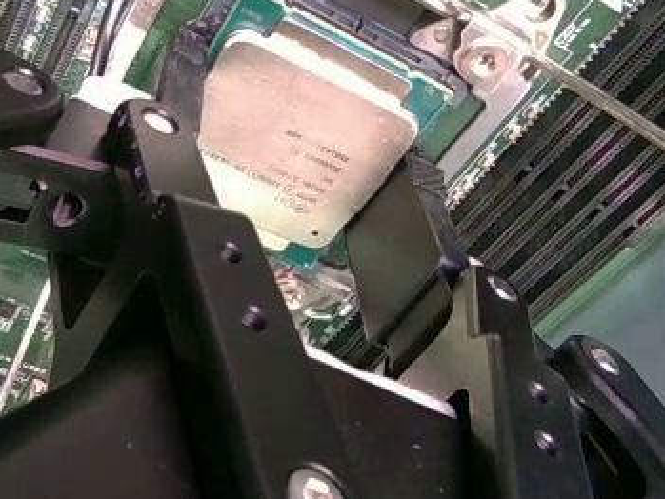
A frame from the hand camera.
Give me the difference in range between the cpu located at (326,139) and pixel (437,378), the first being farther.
3.3cm.
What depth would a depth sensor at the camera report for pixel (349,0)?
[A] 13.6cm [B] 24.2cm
A
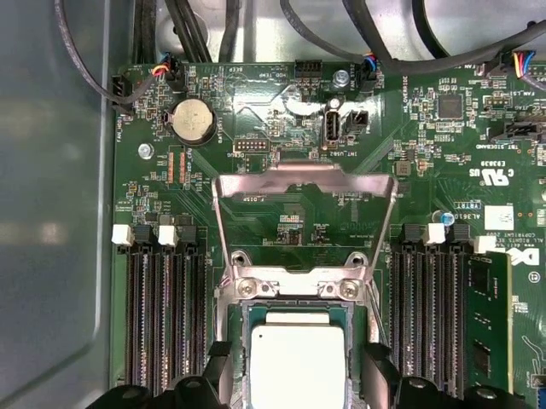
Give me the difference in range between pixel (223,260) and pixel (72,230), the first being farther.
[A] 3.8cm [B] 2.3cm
B
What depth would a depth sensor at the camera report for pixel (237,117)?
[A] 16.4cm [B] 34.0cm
A
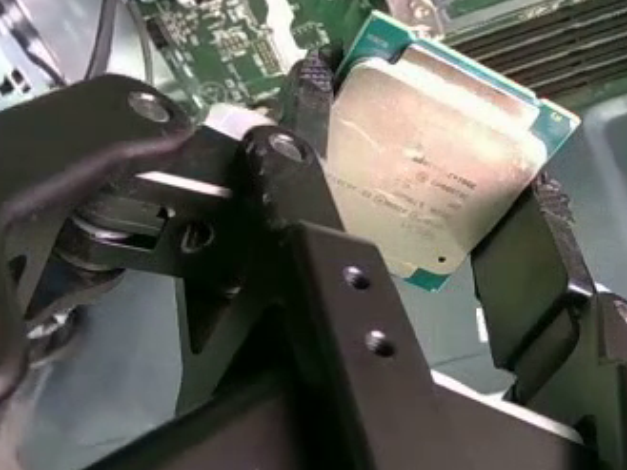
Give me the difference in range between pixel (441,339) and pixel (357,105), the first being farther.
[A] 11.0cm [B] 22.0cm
A
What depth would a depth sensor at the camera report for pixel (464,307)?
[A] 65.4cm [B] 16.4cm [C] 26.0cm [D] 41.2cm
C
